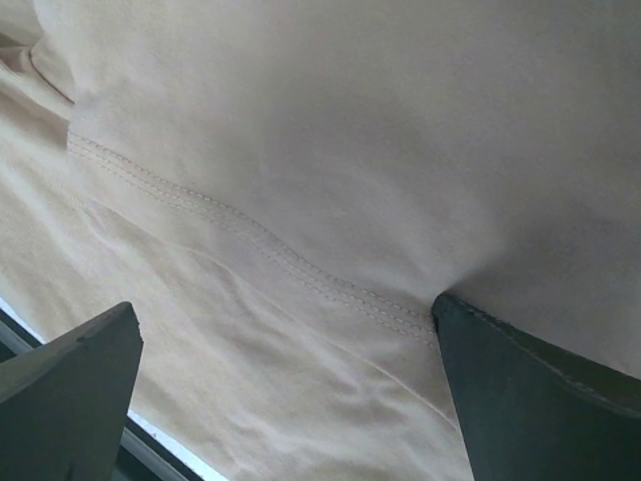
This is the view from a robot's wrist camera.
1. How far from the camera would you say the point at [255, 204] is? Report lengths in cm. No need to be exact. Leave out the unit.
16
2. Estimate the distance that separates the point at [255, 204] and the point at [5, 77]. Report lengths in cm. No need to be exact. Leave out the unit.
11
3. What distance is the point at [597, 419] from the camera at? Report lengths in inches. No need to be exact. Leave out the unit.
3
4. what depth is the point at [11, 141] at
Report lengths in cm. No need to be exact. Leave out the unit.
19
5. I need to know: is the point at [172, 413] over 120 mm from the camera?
Yep
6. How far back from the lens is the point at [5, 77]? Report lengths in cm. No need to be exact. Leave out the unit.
18
